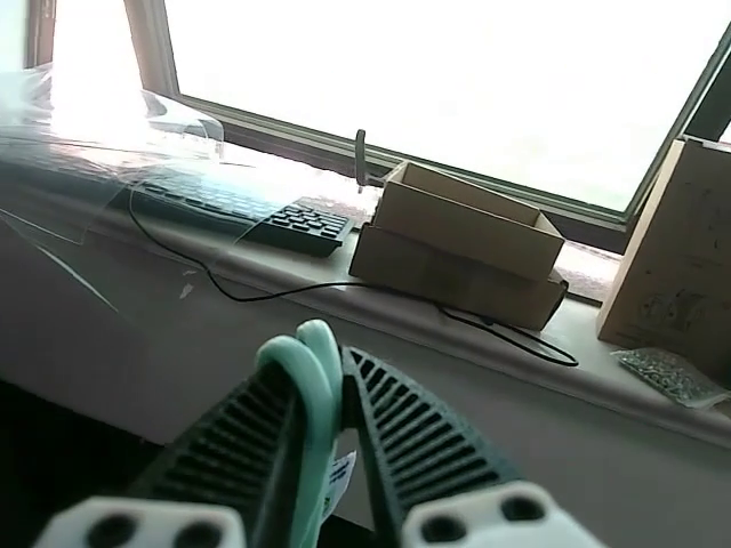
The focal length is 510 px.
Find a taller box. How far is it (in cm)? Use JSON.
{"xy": [427, 206], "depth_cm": 43.7}
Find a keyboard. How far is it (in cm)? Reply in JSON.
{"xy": [171, 194], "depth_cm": 53.6}
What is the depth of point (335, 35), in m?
0.920
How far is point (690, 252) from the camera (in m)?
0.443
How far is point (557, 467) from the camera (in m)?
0.459
